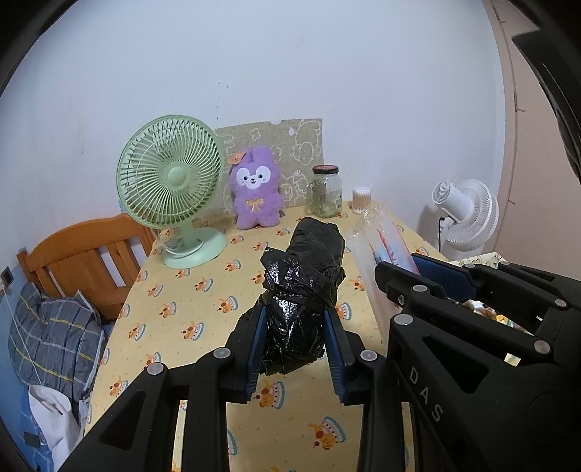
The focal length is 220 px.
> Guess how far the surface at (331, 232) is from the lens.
146mm
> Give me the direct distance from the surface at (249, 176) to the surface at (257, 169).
27mm
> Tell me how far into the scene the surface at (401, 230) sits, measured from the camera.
532mm
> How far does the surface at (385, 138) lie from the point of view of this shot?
634mm
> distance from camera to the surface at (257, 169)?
555mm
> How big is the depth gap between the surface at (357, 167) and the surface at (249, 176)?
122mm
